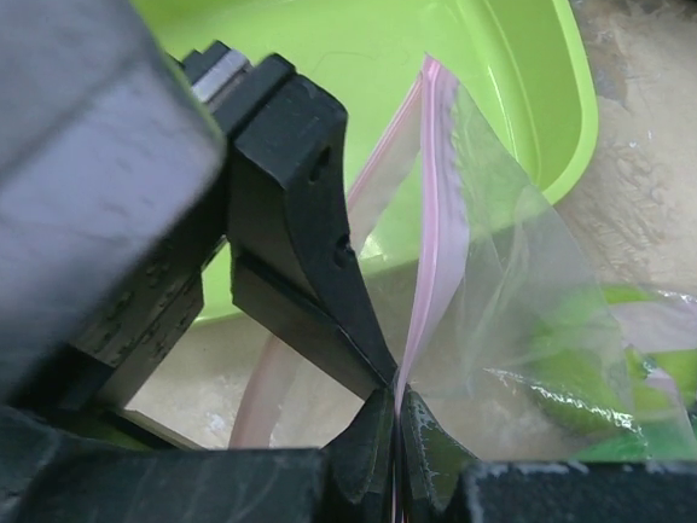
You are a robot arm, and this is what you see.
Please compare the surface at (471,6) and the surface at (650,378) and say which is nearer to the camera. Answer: The surface at (650,378).
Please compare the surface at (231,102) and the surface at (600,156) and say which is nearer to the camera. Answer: The surface at (231,102).
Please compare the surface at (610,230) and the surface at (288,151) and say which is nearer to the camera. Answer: The surface at (288,151).
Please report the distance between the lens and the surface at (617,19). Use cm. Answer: 35.1 cm.
